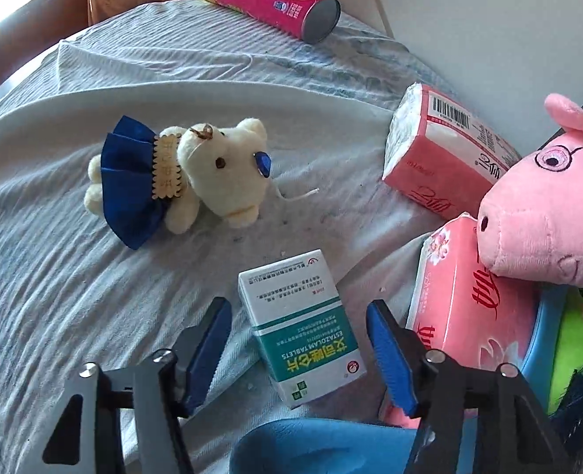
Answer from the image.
I'd like the distance from the camera to the medicine box at [299, 326]. A rough figure will do. Write numbers in words. -> ten centimetres
I'd like the distance from the camera to the spot at [353, 90]. A rough figure will do. Write numbers in words. -> twenty-three centimetres
I'd like the distance from the camera to the spot at [463, 195]. A rough figure will do. Write numbers in words. -> fifteen centimetres
I'd like the distance from the camera to the spot at [318, 117]. A rough figure will do. Write numbers in words. -> nineteen centimetres
I'd like the distance from the camera to the spot at [446, 91]. A rough figure will do. Write numbers in words. -> twenty-nine centimetres
I'd like the distance from the camera to the spot at [241, 152]. A rough figure will do. Write numbers in words. -> thirteen centimetres
